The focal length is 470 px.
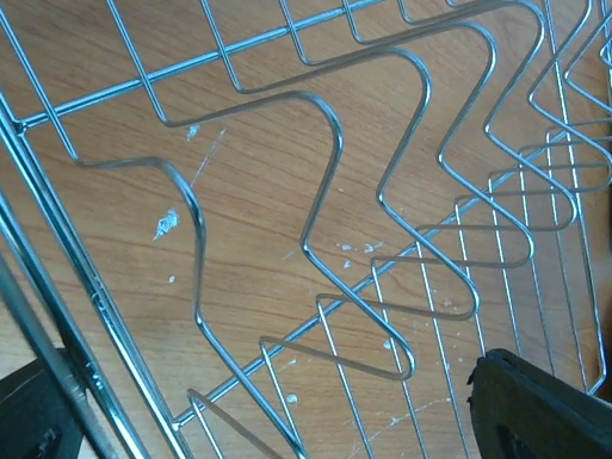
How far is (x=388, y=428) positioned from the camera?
11.01 inches

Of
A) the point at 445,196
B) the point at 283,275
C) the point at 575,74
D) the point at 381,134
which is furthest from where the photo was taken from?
the point at 575,74

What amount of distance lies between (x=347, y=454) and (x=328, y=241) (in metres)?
0.121

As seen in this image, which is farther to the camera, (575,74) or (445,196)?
(575,74)

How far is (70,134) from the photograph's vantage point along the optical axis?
0.504ft

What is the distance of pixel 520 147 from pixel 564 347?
0.191 meters

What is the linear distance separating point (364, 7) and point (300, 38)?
46mm

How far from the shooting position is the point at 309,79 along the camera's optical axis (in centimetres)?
21.3

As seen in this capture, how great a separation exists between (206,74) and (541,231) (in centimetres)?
27.5

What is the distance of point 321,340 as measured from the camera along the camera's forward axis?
0.781 feet

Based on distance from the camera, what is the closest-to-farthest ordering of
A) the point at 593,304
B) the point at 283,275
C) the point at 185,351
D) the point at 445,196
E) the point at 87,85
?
the point at 87,85
the point at 185,351
the point at 283,275
the point at 445,196
the point at 593,304

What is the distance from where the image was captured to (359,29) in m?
0.231

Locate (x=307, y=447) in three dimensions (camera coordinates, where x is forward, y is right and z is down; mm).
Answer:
(241, 0, 110)

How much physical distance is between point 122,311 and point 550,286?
343 millimetres

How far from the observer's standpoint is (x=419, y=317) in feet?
0.940

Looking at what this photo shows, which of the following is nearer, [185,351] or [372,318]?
[185,351]

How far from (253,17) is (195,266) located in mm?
107

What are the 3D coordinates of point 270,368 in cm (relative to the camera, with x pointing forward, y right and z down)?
(21.7, -1.7, 6.4)

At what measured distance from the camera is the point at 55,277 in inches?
6.15

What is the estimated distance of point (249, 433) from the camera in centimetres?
21.6

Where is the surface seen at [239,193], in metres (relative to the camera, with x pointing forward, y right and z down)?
(0.199, -0.029, -0.015)

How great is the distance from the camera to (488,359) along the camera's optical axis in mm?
91

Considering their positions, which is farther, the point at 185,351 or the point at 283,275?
the point at 283,275
